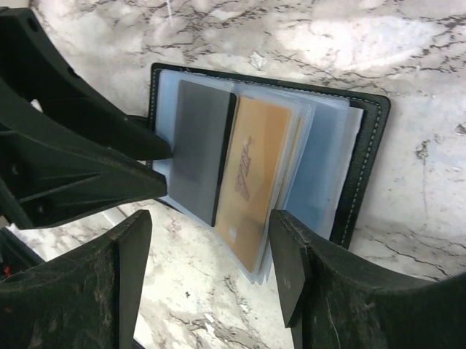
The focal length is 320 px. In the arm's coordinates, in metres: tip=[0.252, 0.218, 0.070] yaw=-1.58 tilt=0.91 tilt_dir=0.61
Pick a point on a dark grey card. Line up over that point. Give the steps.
Dark grey card: at (206, 105)
Going straight down, the gripper lands at: (246, 201)
Error right in the image ≈ -0.035 m
Error up in the image ≈ 0.054 m
Image right, in the arm's axes = (cos(yaw), sin(yaw)) = (cos(-1.58), sin(-1.58)) = (-0.009, -1.000)
Image up, in the arm's axes = (-sin(yaw), cos(yaw)) = (1.000, -0.009)
Move = error right · image right + error up · image up = -0.035 · (-0.009, -1.000) + 0.054 · (1.000, -0.009) = (0.054, 0.035) m
Target = tip + move = (0.252, 0.218) + (0.054, 0.035) = (0.306, 0.253) m
Distance to move = √(0.054² + 0.035²) = 0.064 m
Lined up to begin with (within 0.02 m)? 0.064 ≥ 0.02, so no
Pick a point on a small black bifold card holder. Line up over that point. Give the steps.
Small black bifold card holder: at (373, 103)
Going straight down, the gripper lands at: (246, 201)
Error right in the image ≈ 0.058 m
Error up in the image ≈ 0.052 m
Image right, in the arm's axes = (cos(yaw), sin(yaw)) = (cos(-1.58), sin(-1.58)) = (-0.009, -1.000)
Image up, in the arm's axes = (-sin(yaw), cos(yaw)) = (1.000, -0.009)
Move = error right · image right + error up · image up = 0.058 · (-0.009, -1.000) + 0.052 · (1.000, -0.009) = (0.051, -0.058) m
Target = tip + move = (0.252, 0.218) + (0.051, -0.058) = (0.303, 0.160) m
Distance to move = √(0.051² + (-0.058)²) = 0.077 m
Lined up to begin with (within 0.02 m)? 0.077 ≥ 0.02, so no
